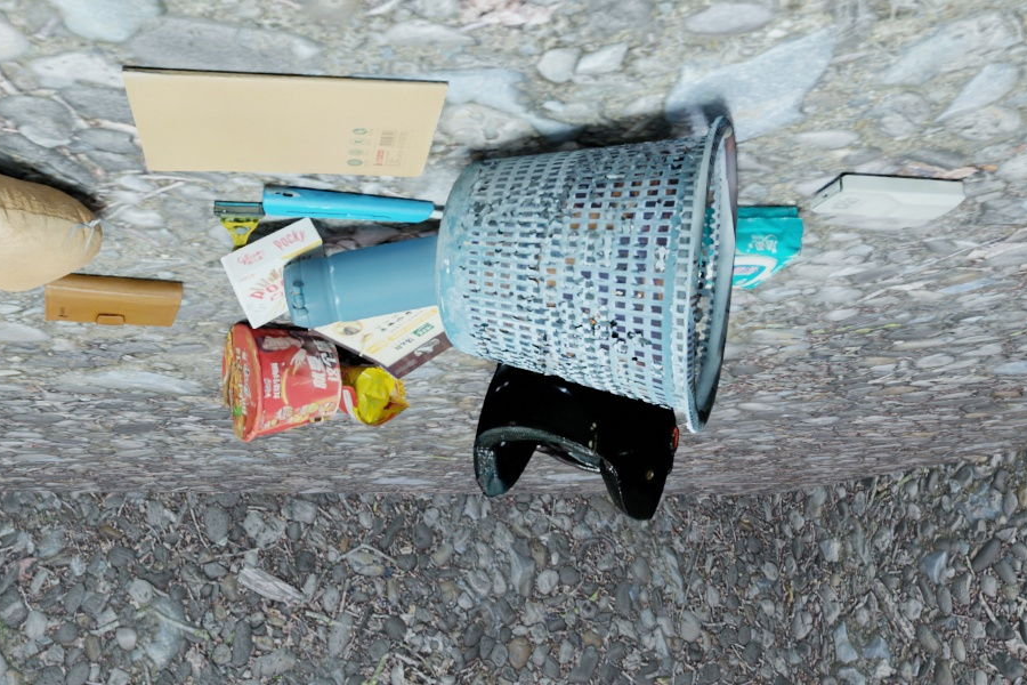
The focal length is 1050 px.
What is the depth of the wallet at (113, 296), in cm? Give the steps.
Opposite edges: (45, 294), (179, 306)
Physical size parallel to the image plane ≈ 14.0 cm
Size in the image = √((179 − 45)² + (306 − 294)²) = 135 px
Distance = focal length × physical size ÷ size in the image = 1050 × 14.0 ÷ 135 = 108.9 cm
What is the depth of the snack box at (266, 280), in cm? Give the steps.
Opposite edges: (230, 284), (321, 241)
Physical size parallel to the image plane ≈ 9.4 cm
Size in the image = √((321 − 230)² + (284 − 241)²) = 101 px
Distance = focal length × physical size ÷ size in the image = 1050 × 9.4 ÷ 101 = 97.7 cm
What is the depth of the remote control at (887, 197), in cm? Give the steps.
Opposite edges: (815, 193), (962, 201)
Physical size parallel to the image plane ≈ 12.6 cm
Size in the image = √((962 − 815)² + (201 − 193)²) = 147 px
Distance = focal length × physical size ÷ size in the image = 1050 × 12.6 ÷ 147 = 90.0 cm
